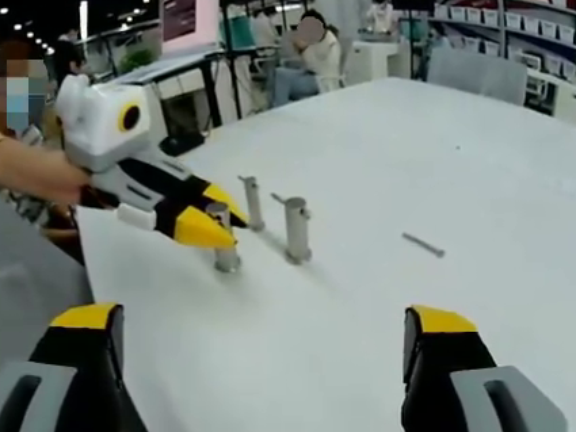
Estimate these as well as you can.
> I want to know how far pixel (244,285) is from the camera. Answer in cm. Just the number.
26.0
> Find which of pixel (385,165) and pixel (305,79) lies farther from the camera.
pixel (305,79)
> What is the depth value of pixel (92,198) in cm? Just the number.
22.7
> How far is pixel (385,165) from pixel (166,308) in cm? Just the number.
36.3
> Now find how far pixel (438,57) is from pixel (92,198). Answer in cm. Just the number.
123.9
> In this picture, how far from the camera is pixel (166,308) in cm? Just the number.
23.7
